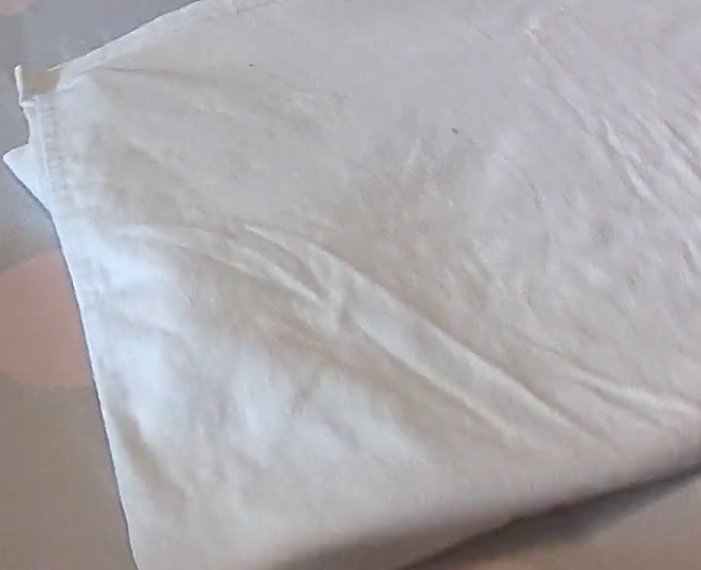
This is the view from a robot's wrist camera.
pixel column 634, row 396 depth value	24 cm
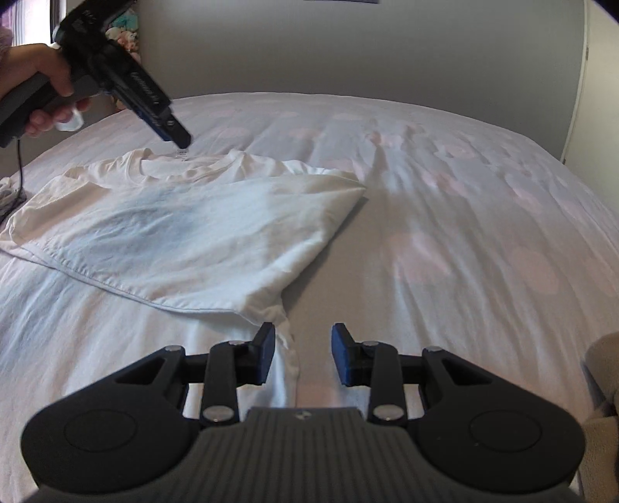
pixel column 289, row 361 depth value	16 cm
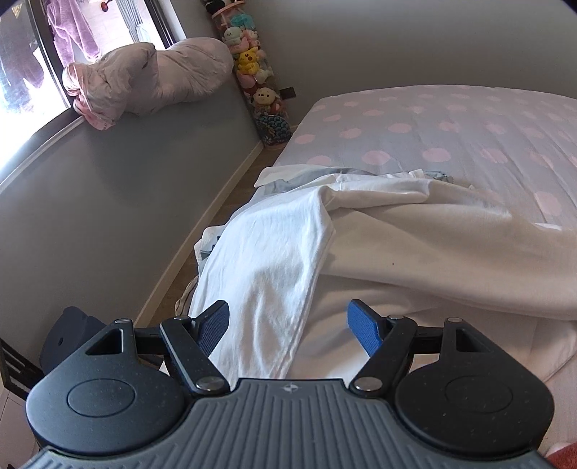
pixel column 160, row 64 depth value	97 cm
